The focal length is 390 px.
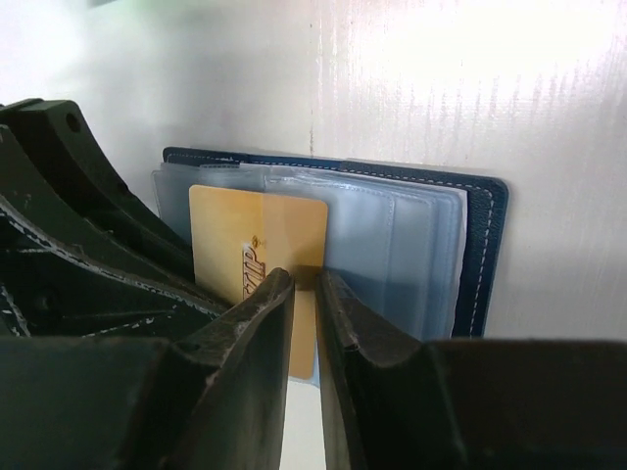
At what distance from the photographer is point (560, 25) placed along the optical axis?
0.096m

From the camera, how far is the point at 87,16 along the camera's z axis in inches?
8.66

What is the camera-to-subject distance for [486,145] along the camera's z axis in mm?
113

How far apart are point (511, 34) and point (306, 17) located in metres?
0.070

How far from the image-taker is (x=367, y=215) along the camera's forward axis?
13.4 centimetres

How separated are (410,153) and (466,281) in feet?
0.149

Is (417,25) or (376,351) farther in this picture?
(417,25)

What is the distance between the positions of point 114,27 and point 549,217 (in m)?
0.228

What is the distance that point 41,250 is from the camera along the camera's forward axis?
0.417 feet

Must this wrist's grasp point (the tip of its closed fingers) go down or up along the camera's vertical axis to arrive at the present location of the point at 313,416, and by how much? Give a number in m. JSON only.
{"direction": "down", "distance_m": 0.071}

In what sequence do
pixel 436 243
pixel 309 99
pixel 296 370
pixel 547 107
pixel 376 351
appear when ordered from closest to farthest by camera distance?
pixel 376 351 → pixel 547 107 → pixel 436 243 → pixel 309 99 → pixel 296 370

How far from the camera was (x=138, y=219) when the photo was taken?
15.9cm

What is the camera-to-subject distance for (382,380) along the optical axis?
4.2 cm

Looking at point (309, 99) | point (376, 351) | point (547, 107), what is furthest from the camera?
point (309, 99)

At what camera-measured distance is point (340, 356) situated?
0.068m

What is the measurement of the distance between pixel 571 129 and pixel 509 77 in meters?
0.021

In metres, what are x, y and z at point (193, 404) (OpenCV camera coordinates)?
(-0.013, 0.019, 0.041)

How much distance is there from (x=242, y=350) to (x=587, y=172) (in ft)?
0.319

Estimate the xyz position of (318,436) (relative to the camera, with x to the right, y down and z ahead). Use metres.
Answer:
(0.004, 0.101, 0.189)

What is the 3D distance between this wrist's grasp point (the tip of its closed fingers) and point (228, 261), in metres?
0.033

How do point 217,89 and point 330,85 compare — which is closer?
point 330,85

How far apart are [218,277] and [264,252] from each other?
25 mm

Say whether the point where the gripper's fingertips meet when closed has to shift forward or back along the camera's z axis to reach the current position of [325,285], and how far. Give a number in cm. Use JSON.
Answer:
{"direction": "back", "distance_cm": 2.4}

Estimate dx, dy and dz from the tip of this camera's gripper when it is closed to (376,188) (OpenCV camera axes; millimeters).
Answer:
(25, -33, -19)

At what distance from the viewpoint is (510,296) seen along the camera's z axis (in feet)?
0.387

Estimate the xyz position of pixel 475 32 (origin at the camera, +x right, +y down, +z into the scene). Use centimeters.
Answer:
(4.6, -5.6, 10.8)
